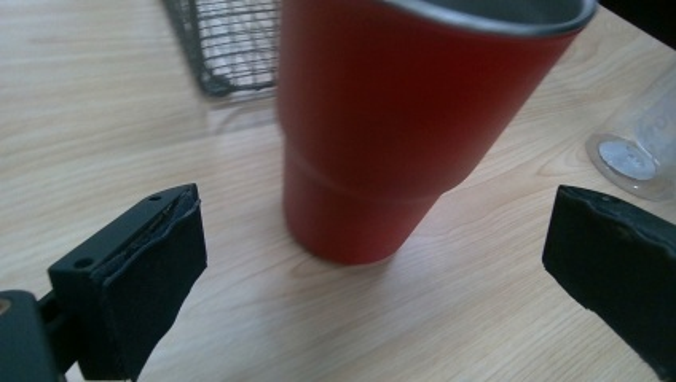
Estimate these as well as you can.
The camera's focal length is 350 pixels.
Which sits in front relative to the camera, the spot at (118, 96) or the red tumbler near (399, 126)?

The red tumbler near (399, 126).

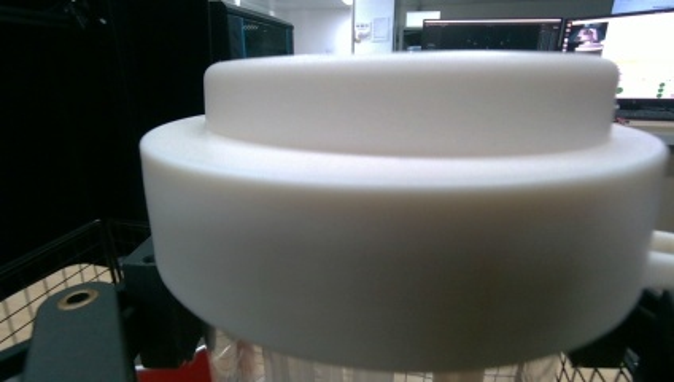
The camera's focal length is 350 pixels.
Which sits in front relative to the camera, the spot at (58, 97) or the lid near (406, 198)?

The lid near (406, 198).

